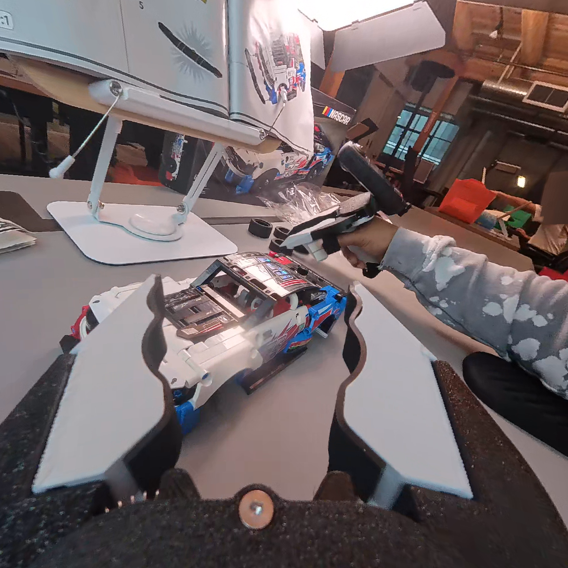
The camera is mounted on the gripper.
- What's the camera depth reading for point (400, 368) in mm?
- approx. 87 millimetres
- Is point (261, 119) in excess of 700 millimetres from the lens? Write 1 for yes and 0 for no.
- 0
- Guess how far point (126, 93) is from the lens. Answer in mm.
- approx. 278 millimetres
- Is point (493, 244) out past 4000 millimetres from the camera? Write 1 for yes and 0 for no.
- 0
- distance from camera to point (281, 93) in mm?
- approx. 458 millimetres
